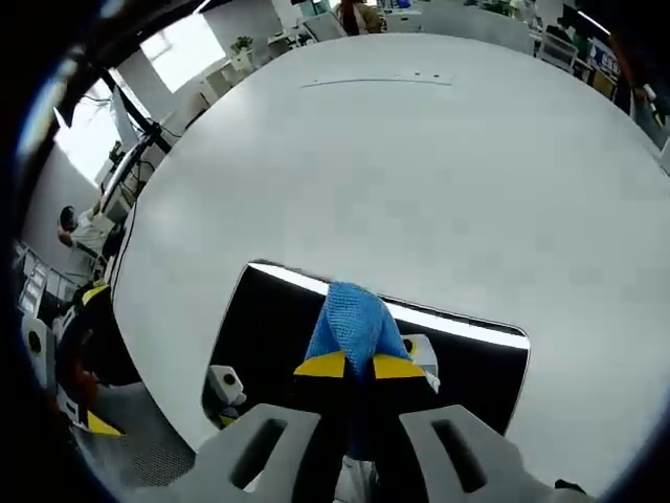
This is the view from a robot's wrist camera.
Operator: The surface at <464, 304> and the white table at pixel <419, 157>: which of them is farther from the lens?
Robot: the white table at pixel <419, 157>
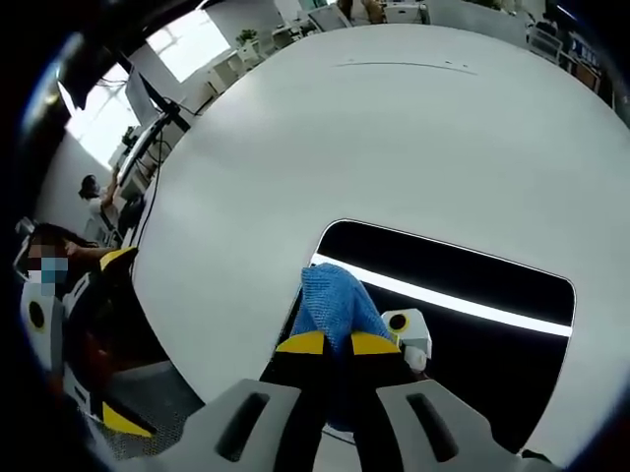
Operator: The blue cleaning cloth at pixel <333, 301> and the surface at <404, 155>: which of them is farther from the lens?
Robot: the surface at <404, 155>
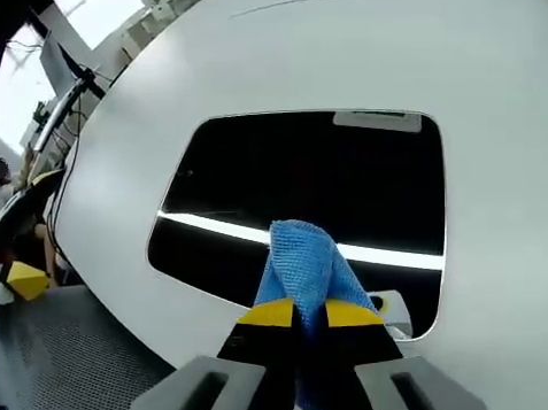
Operator: The surface at <284, 231> and the surface at <431, 93>: which of them is farther from the lens?
Robot: the surface at <431, 93>
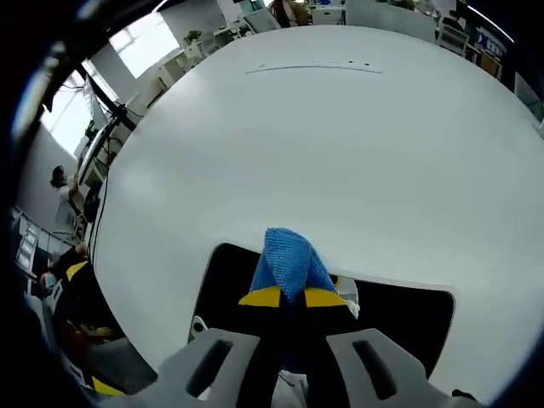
Operator: The surface at <300, 178> and the blue cleaning cloth at pixel <288, 260>: which of them is farther from the lens?
Robot: the surface at <300, 178>
